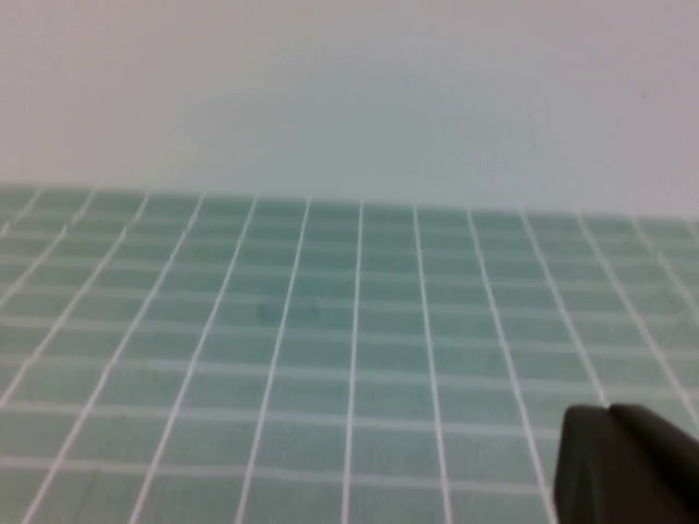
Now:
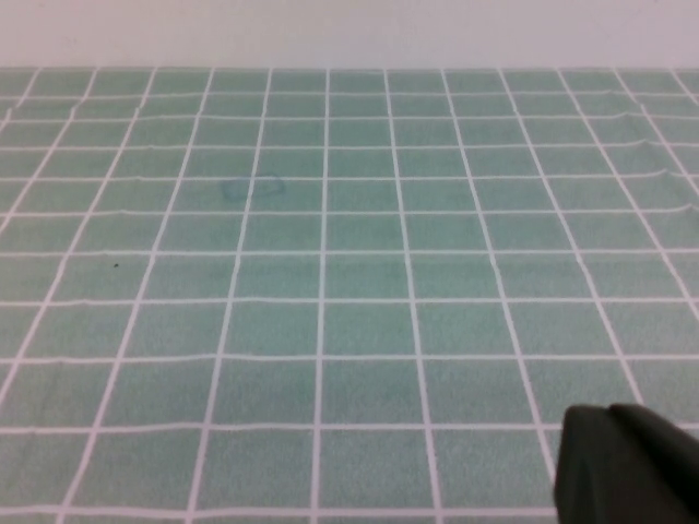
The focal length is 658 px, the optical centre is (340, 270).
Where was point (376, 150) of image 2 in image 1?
[405, 279]
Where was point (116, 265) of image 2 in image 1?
[155, 378]
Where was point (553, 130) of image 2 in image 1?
[574, 270]
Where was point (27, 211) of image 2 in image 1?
[75, 322]
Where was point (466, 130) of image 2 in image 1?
[491, 265]
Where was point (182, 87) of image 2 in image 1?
[226, 214]
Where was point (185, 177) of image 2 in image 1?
[224, 298]
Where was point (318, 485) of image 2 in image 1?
out of view
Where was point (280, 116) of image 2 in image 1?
[315, 244]
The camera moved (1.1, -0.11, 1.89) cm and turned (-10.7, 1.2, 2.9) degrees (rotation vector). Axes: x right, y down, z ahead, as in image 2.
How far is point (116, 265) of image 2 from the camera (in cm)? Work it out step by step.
In image 1: (155, 378)
Lens distortion: small
Without the rotation = (155, 378) rotated by (10.7, -1.2, -2.9) degrees = (145, 264)
Parallax in x = 145 − 116 = 29 px
Pixels from centre = 145 − 340 = -195 px
Depth = (focal length × move right − pixels from centre × move ahead) / parallax = (658 × 1.1 − (-195) × 1.89) / 29 = (723.8 − (-368.55)) / 29 = 1092.35 / 29 = 37.7 cm
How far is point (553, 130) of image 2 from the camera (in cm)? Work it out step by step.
In image 1: (574, 270)
Lens distortion: small
Without the rotation = (574, 270) rotated by (10.7, -1.2, -2.9) degrees = (559, 134)
Parallax in x = 559 − 553 = 6 px, too small to triangulate
Depth ≈ 47.9 cm
